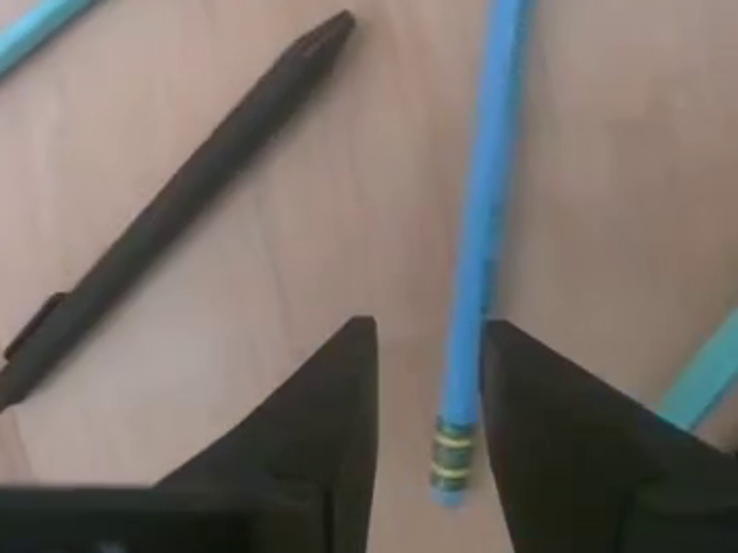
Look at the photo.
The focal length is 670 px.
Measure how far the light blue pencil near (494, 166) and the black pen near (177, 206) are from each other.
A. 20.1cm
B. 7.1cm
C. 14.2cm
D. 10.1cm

B

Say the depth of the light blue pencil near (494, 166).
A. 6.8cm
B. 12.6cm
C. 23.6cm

B

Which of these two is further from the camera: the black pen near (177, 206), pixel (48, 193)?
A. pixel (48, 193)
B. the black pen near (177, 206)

A

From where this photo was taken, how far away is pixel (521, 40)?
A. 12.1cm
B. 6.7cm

A

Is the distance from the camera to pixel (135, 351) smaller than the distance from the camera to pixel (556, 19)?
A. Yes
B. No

B

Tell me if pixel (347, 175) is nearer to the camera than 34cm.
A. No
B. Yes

B

